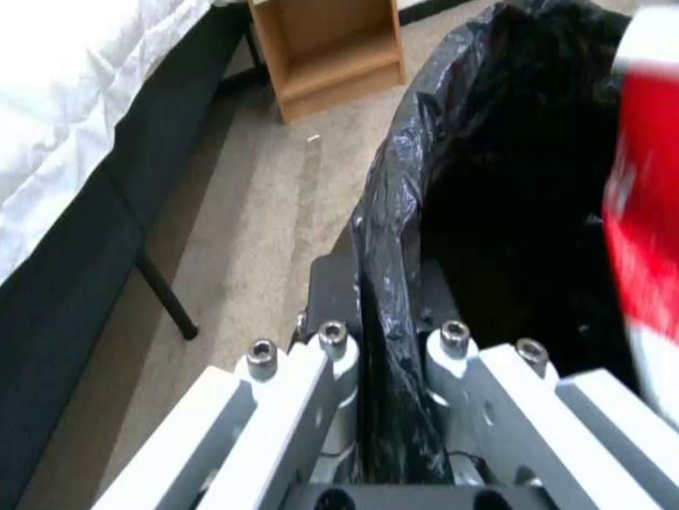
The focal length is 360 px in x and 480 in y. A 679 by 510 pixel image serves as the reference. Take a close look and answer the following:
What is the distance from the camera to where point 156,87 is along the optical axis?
664 mm

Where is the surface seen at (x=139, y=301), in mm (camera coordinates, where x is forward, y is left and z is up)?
(834, 471, -83)

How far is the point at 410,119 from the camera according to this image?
0.387 ft

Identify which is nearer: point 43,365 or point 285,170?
point 43,365

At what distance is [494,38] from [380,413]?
0.356ft

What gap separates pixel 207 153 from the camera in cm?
120.0

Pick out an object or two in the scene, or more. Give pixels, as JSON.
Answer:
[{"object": "carton", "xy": [648, 210]}]

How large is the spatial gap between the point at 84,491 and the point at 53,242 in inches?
14.30

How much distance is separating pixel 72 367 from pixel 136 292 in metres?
0.472

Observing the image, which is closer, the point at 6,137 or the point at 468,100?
the point at 468,100

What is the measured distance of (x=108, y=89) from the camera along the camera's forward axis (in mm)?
467

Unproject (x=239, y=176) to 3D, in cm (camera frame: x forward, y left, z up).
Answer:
(104.7, 29.3, 17.3)

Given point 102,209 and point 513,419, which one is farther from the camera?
point 102,209

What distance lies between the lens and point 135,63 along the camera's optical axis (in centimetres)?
55.1

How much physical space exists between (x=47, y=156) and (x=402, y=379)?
0.440 m

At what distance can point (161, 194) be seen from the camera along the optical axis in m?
0.648

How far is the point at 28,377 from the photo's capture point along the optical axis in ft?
1.205

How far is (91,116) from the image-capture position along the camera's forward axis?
1.407 feet
